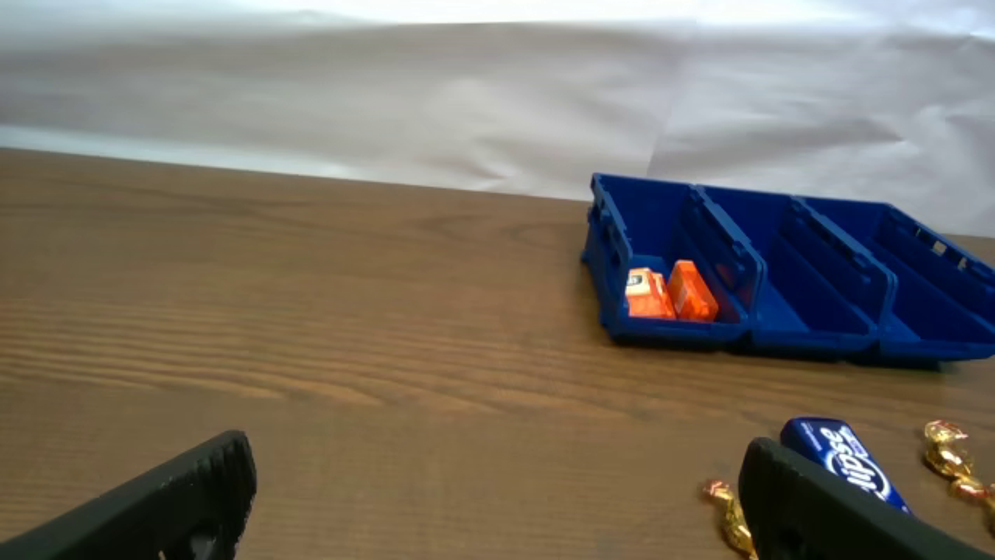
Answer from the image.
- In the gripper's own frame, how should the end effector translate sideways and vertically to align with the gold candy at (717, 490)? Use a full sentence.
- It's 12.2 centimetres right and 15.8 centimetres down in the gripper's frame.
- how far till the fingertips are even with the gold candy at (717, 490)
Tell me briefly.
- That'd be 13.8 centimetres.
